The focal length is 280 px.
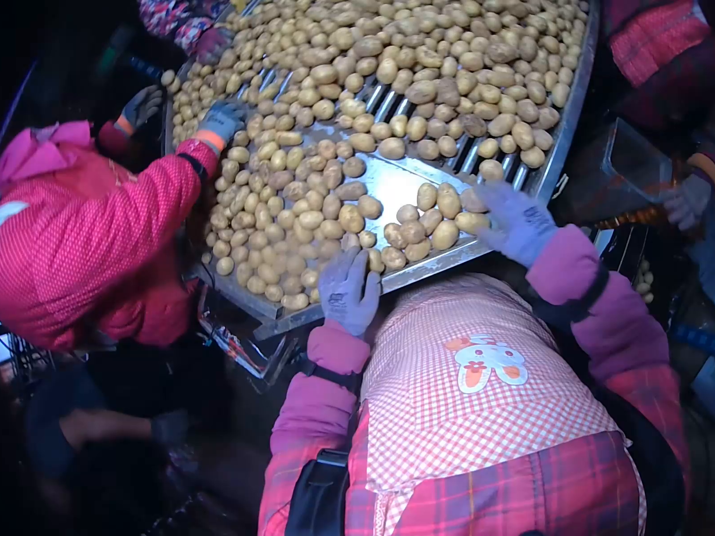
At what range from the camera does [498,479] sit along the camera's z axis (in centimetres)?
10.9

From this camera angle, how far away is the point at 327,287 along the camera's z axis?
443 mm

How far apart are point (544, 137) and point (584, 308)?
12.19 inches

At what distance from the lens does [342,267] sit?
1.421 ft

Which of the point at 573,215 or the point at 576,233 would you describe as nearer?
the point at 576,233

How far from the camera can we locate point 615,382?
175 millimetres

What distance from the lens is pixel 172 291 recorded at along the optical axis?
20.86 inches

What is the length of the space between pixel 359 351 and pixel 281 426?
16.0 cm

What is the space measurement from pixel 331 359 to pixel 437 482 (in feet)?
0.86

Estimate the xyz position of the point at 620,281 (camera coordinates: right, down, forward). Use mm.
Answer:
(305, 11, 210)

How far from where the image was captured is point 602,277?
225mm

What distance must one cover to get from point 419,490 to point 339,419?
0.23m

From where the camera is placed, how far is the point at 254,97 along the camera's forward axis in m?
0.50

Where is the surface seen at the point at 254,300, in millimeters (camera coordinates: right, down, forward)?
(-211, 63, 531)

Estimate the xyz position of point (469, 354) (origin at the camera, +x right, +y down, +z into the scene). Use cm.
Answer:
(11.0, 8.7, 24.8)

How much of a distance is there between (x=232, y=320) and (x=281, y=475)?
23.94 inches

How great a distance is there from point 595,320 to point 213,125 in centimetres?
72.0

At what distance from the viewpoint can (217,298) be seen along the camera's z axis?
0.73 metres

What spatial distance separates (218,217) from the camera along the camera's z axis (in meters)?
0.52
